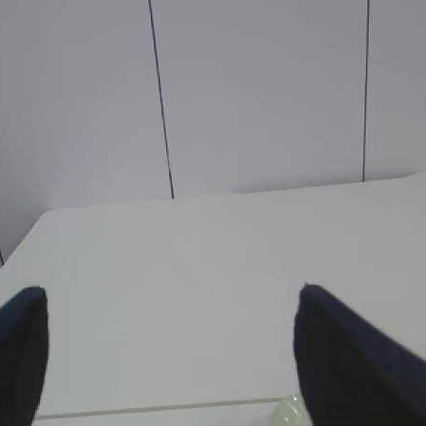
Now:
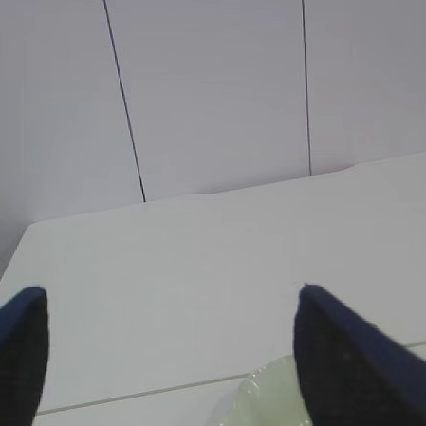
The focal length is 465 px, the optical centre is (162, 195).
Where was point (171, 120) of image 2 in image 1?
[209, 109]
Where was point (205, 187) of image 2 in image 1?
[241, 187]
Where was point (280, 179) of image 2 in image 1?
[328, 185]
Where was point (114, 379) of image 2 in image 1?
[114, 387]
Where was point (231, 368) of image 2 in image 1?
[263, 388]
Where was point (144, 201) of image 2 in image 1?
[173, 197]
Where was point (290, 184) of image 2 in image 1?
[340, 190]
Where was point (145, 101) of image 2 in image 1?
[182, 85]
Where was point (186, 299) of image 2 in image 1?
[211, 302]
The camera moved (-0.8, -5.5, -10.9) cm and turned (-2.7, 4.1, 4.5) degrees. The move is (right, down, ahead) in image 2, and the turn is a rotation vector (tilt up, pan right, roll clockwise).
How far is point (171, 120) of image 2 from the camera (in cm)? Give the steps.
Match in image 1: (209, 109)
Lens distortion: small
With the camera's turn undone = (209, 109) rotated by (2.7, -4.1, -4.5) degrees = (168, 84)
Parallax in y = 84 - 120 = -36 px
Pixels from centre = 84 - 195 = -111 px
Depth = (focal length * move down - pixels from centre * move ahead) / parallax = (465 * (-5.5) - (-111) * (-10.9)) / (-36) = (-2557.5 - 1209.9) / (-36) = -3767.4 / (-36) = 104.7 cm
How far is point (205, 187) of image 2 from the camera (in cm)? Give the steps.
Match in image 1: (241, 187)
Lens distortion: small
With the camera's turn undone = (241, 187) rotated by (2.7, -4.1, -4.5) degrees = (206, 160)
Parallax in y = 160 - 187 = -27 px
Pixels from centre = 160 - 195 = -35 px
Depth = (focal length * move down - pixels from centre * move ahead) / parallax = (465 * (-5.5) - (-35) * (-10.9)) / (-27) = (-2557.5 - 381.5) / (-27) = -2939 / (-27) = 108.9 cm
